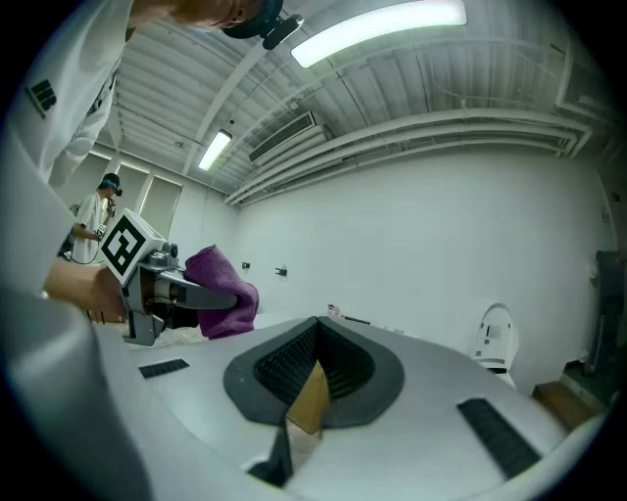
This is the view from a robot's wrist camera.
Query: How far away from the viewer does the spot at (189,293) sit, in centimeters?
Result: 11.6 cm
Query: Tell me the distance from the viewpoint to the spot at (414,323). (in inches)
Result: 43.4 in
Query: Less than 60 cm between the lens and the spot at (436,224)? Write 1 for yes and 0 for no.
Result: 0
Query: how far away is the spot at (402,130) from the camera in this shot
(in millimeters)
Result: 1294 mm
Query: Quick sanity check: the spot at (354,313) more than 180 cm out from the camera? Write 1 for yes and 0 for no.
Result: 0
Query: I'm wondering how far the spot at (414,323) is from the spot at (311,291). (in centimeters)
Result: 119.4 cm
